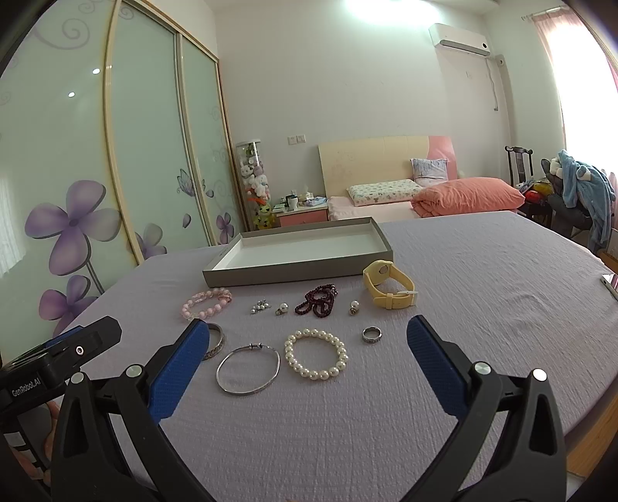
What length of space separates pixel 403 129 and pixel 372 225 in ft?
7.149

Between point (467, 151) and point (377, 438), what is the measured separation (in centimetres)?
300.5

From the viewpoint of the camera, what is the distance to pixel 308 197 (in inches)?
89.02

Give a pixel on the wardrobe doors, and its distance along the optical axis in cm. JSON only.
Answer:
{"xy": [154, 135], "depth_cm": 105.5}

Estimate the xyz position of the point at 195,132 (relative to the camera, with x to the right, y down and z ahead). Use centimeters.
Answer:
(-86.3, -90.4, 151.3)

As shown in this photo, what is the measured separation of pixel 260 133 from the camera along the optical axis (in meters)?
2.203

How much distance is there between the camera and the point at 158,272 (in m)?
0.531

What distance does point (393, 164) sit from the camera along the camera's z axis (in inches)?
87.00

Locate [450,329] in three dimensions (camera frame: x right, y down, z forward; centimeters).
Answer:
(15.9, 8.8, 22.2)

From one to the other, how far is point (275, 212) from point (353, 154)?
966 mm

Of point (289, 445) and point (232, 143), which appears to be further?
point (232, 143)

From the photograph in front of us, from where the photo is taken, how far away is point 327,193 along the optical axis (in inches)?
92.08

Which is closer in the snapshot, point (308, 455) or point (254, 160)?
point (308, 455)

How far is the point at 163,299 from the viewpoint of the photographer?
0.392 meters

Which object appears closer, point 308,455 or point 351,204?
point 308,455

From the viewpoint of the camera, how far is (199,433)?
0.150 m

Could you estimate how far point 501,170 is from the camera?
2186 mm

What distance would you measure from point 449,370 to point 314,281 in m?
0.315
